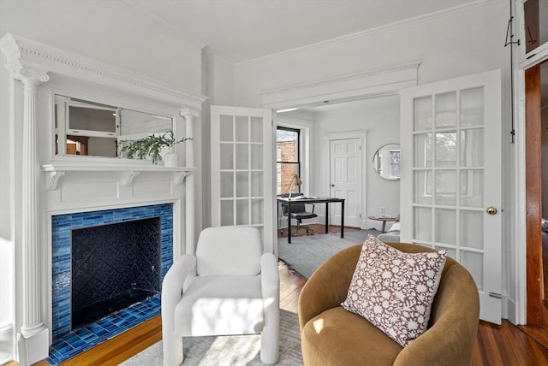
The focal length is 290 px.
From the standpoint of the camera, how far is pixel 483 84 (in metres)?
2.32

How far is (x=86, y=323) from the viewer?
2.29m

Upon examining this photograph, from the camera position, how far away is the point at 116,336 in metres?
2.16

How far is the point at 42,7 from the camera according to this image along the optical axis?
197 centimetres

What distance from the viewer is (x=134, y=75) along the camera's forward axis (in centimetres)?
238

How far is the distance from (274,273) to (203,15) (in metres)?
2.37

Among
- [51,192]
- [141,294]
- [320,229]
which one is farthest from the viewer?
[320,229]

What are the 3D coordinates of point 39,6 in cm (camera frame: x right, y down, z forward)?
(-158, -119, 196)

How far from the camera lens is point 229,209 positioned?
3469 mm

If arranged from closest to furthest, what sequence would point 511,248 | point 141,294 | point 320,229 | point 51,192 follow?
point 51,192
point 511,248
point 141,294
point 320,229

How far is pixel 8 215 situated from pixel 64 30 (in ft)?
4.41

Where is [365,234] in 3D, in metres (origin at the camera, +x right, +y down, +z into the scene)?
(1.82, 1.04, 5.80)

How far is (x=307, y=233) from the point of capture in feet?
18.7

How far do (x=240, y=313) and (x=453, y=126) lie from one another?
2.28m

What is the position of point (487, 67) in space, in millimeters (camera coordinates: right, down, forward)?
(1795, -975, 2438)

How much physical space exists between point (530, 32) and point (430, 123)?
3.01 ft

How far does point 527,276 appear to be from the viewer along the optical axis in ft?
7.39

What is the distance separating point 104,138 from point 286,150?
4688 millimetres

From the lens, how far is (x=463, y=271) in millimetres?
1493

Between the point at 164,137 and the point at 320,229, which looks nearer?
the point at 164,137

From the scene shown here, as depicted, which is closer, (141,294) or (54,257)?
(54,257)

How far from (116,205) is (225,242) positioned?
967 mm
